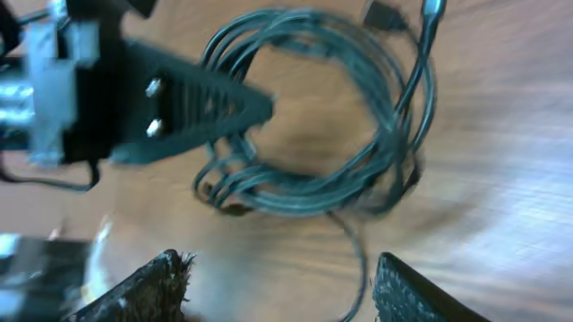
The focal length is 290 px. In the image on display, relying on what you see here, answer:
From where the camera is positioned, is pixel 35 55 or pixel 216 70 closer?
pixel 35 55

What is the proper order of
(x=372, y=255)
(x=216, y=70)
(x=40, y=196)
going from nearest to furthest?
(x=216, y=70) < (x=372, y=255) < (x=40, y=196)

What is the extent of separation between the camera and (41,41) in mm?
124

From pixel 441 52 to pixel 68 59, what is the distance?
318mm

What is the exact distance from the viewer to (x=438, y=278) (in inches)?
9.88

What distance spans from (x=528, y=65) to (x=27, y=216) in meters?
0.95

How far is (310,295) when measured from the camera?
330 mm

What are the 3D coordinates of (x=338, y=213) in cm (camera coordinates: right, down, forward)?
(6.3, 6.1, 33.3)

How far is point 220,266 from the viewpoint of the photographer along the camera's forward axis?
0.45m

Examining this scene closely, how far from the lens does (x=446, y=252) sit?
9.91 inches

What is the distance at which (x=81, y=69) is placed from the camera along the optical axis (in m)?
0.13

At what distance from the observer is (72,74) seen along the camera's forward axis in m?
0.13

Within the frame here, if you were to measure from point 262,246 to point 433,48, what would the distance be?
1.035ft

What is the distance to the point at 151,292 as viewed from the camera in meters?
0.07

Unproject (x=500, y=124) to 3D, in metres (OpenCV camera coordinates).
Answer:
(0.187, -0.030, 0.249)

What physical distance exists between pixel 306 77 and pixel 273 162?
0.13 metres

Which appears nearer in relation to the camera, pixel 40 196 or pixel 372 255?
pixel 372 255

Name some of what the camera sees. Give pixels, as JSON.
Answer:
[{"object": "coil", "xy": [407, 116]}]
